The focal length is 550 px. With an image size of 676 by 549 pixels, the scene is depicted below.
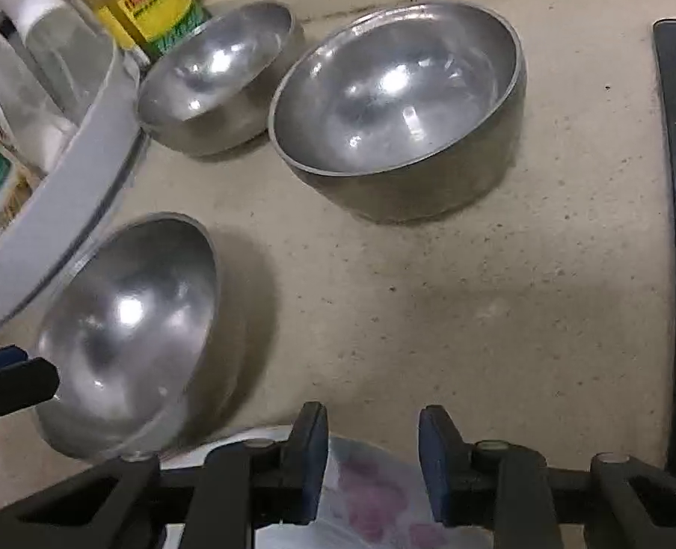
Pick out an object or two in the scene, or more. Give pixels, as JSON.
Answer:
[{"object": "flowered plate", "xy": [383, 505]}]

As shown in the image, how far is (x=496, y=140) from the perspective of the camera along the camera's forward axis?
19.5 centimetres

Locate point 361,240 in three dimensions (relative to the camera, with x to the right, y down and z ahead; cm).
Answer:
(1.1, -1.5, 25.2)

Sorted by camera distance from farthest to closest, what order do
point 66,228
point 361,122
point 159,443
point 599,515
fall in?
point 66,228 → point 361,122 → point 159,443 → point 599,515

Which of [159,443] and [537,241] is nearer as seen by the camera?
[159,443]

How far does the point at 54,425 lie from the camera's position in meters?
0.210

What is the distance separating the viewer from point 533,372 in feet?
0.607

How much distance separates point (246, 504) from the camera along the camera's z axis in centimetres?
7.4

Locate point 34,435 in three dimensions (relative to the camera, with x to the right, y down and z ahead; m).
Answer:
(-0.180, 0.094, 0.282)

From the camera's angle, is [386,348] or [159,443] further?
[386,348]

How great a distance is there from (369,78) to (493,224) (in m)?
0.091

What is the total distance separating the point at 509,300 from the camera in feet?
0.670

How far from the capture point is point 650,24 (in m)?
0.251

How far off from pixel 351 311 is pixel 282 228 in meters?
0.069

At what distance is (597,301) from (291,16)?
0.754ft

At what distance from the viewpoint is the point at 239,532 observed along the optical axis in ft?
0.216

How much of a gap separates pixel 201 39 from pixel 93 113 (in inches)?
3.45

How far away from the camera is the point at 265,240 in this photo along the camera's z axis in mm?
280
